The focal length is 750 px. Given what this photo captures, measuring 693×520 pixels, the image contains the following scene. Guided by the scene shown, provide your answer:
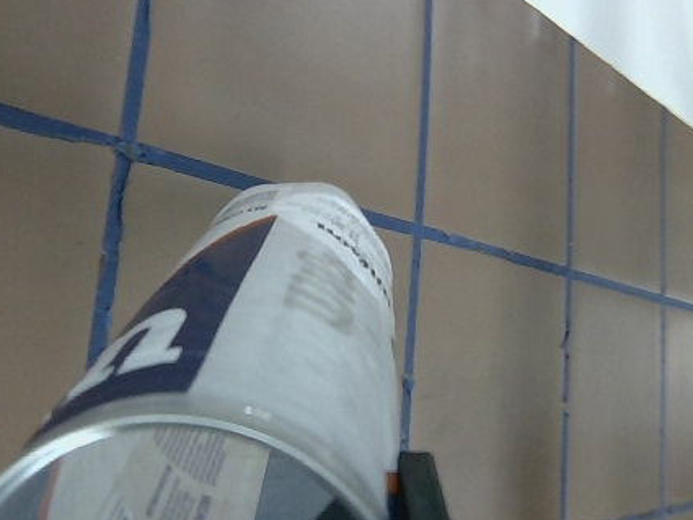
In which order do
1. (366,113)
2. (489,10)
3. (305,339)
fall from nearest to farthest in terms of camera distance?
(305,339) < (366,113) < (489,10)

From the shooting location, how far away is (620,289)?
2.643 feet

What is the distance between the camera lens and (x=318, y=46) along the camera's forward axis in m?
0.476

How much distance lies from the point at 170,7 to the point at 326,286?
10.37 inches

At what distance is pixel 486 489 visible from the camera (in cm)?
61.1

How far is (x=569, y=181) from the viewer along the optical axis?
2.377 ft

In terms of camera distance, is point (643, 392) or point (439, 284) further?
point (643, 392)

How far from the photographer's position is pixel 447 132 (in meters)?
0.577

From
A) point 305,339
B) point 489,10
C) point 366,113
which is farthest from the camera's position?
point 489,10

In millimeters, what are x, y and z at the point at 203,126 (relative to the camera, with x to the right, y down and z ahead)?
(-79, -73, 410)

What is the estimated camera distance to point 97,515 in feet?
0.559

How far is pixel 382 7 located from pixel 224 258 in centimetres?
37.5

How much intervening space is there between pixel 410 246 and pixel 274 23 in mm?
186

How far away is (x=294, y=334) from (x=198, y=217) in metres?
0.260

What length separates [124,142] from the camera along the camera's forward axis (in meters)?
0.373

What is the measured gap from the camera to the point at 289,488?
0.189 m

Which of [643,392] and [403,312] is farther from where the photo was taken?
[643,392]

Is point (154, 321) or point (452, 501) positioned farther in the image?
point (452, 501)

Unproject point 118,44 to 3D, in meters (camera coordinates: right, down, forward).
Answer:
(-0.115, -0.108, 0.372)

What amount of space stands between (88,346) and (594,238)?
549 millimetres

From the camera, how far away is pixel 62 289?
351mm

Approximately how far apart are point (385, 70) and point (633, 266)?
44.1 centimetres

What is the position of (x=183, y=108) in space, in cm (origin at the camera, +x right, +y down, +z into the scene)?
(-8.8, -8.2, 40.0)
